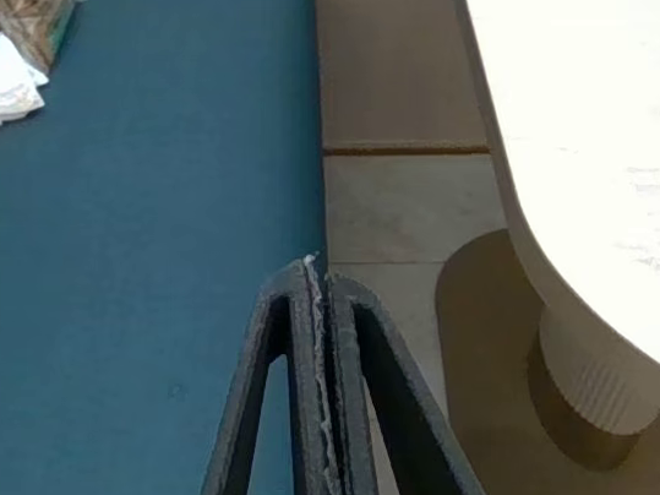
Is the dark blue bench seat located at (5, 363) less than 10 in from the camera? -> No
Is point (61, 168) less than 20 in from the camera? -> No
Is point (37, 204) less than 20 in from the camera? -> No
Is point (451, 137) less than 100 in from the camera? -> Yes
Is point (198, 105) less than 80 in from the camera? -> Yes
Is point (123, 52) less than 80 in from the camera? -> Yes
